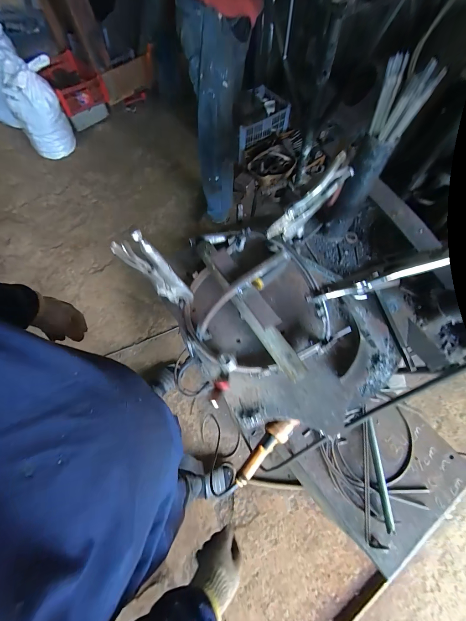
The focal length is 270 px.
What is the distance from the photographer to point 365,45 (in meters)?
1.21

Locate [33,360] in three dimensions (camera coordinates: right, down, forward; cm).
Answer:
(-16.5, 4.1, 22.0)

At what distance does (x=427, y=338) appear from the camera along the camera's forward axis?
510 mm

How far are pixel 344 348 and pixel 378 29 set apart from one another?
1.50 metres

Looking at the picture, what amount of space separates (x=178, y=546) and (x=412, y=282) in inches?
44.63

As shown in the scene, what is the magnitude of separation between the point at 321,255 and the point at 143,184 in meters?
1.66

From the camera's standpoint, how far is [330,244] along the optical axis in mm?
578

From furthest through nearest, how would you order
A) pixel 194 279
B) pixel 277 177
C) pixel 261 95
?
pixel 261 95
pixel 277 177
pixel 194 279

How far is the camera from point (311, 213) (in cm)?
42.2

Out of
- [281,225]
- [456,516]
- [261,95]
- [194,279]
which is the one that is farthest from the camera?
[261,95]

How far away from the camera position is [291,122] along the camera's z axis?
5.979 ft

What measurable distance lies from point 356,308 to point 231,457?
2.881ft

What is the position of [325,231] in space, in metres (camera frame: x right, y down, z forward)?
(0.200, -0.171, 0.577)

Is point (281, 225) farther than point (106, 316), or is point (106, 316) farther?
point (106, 316)

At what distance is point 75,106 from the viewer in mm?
1743

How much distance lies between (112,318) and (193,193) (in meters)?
0.98

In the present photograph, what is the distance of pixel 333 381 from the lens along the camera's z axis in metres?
0.42

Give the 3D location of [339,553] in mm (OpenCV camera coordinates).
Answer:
(384, 877, 961)

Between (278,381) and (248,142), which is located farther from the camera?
(248,142)

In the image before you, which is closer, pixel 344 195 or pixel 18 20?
pixel 344 195

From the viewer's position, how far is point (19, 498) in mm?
173

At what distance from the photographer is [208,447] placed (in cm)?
111.7

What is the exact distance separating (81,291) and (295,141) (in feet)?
5.29
